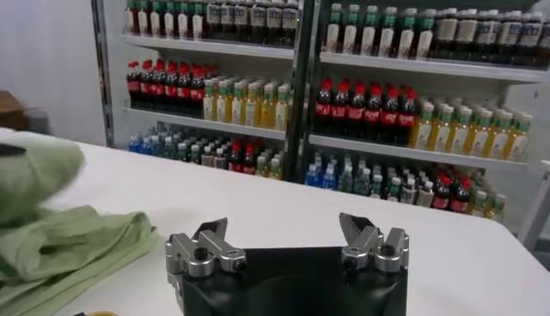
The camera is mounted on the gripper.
**What distance separates the shirt at column 59, row 245 from the camera? (Unit: inches) Number only.**
14.0

**Is the spot at column 2, row 104 nearer the camera than the spot at column 360, row 60 is?**
no

**the camera and the spot at column 186, row 51 more than 30 inches apart?**
yes

**Can you tell how far the spot at column 443, row 132 is from the camera? (Unit: inches) Number only.**
46.1

**Estimate the camera's range to the spot at column 470, row 141. (Unit: inches) Number only.**
45.7

**Along the viewing direction, how far away is the spot at column 231, row 151? (Unit: inches) Number only.**
57.2

